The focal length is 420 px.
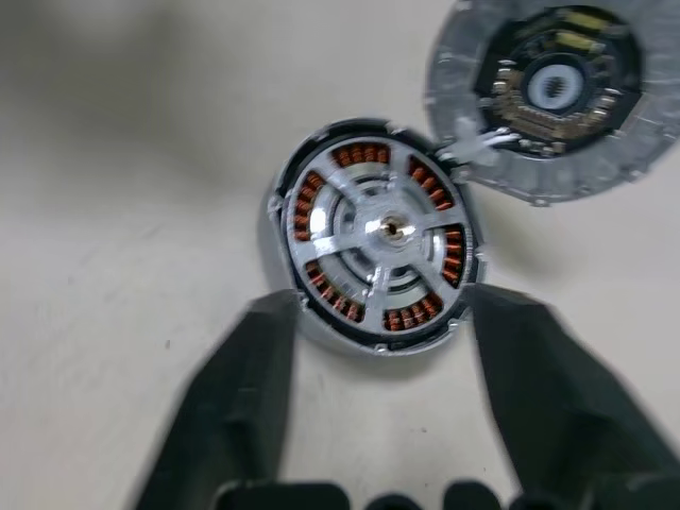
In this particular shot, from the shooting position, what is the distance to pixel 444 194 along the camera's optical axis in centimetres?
16.1

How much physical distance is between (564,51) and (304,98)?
9.9cm

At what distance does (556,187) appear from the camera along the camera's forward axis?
156 mm

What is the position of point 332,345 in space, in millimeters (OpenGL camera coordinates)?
(-2, -32, -150)

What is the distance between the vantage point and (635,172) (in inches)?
5.75

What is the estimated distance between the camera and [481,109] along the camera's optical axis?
0.518 feet

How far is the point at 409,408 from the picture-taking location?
156 mm

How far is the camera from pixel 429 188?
0.161 meters

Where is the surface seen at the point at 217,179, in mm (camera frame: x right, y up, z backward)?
(-44, 28, -154)

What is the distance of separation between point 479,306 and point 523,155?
86 millimetres

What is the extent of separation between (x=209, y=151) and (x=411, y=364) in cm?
11.1

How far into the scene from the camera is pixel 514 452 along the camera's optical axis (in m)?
0.079

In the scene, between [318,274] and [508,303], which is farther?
[318,274]

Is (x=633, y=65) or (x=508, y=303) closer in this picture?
(x=508, y=303)

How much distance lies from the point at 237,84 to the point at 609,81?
0.446 ft

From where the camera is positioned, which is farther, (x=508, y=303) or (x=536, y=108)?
(x=536, y=108)

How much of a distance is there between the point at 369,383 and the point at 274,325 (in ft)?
0.269

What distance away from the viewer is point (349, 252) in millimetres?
147

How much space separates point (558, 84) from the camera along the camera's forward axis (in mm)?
147

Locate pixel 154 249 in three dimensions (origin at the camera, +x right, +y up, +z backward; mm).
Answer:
(-61, 2, -140)

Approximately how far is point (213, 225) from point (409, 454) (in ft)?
0.357
